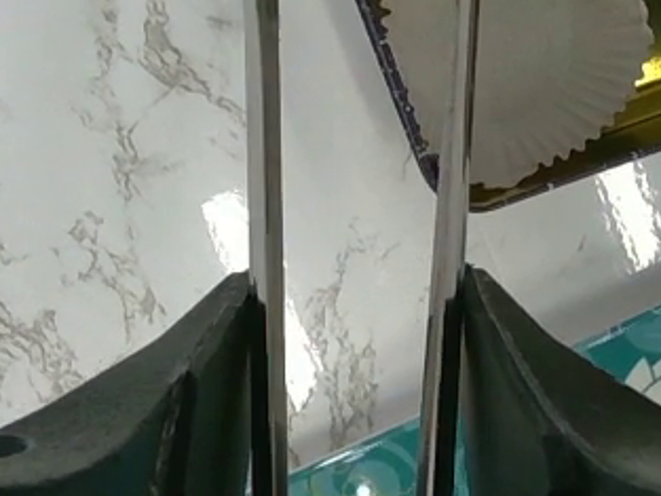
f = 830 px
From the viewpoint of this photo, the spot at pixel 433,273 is 10.2 inches away.
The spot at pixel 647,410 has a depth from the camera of 3.4 inches.
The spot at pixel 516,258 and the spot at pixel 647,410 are 7.2 inches apart.
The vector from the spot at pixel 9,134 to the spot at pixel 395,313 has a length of 5.5 inches.
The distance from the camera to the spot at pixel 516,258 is 10.5 inches.
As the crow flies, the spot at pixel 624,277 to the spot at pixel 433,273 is 2.5 inches.
